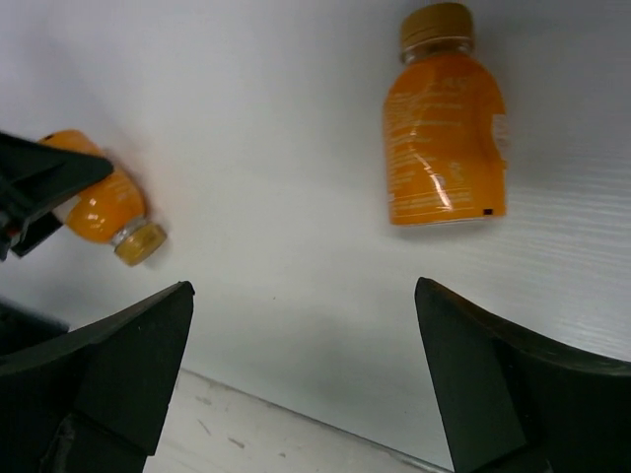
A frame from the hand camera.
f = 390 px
which direction in depth does the orange-capped bottle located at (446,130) travel to get to the yellow cap located at (145,240): farther from the camera or closer to it? Return JSON.
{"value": "farther"}
Would the yellow cap located at (145,240) be too wide to fit between fingers spread 0.01 m apart? Return JSON.
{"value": true}
In the photo, is the yellow cap located at (145,240) further right or further left than the orange-capped bottle? Return JSON.
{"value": "left"}
